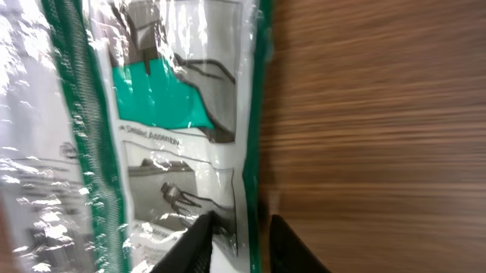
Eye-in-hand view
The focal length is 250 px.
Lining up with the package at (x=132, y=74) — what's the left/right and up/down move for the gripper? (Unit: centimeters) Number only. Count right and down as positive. [-4.0, -5.4]
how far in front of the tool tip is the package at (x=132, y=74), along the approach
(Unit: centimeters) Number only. 1.9
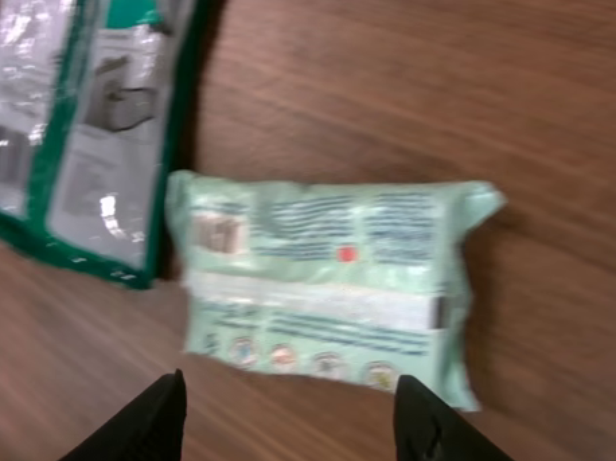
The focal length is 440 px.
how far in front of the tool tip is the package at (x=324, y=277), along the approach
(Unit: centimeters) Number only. 6.8
